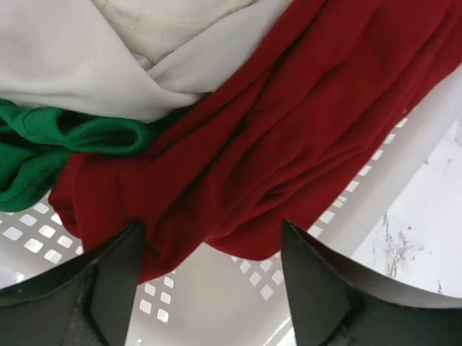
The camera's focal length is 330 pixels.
Question: Looking at this frame, how far are the fingertips from the basket near (x=217, y=311)?
Answer: ~2.3 inches

